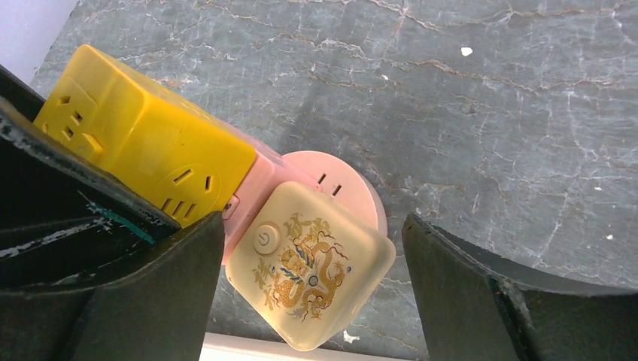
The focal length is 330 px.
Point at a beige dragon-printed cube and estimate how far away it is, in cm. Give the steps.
Position in the image: (310, 266)
Edge pixels: (266, 321), (346, 209)
Apparent size = √((346 − 266)² + (321 − 209)²) = 138 px
Physical size ≈ 5.9 cm
Depth = focal length × physical size ÷ apparent size = 330 × 5.9 ÷ 138 = 14.1 cm
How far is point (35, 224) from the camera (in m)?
0.09
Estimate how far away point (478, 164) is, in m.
0.20
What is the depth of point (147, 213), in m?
0.11
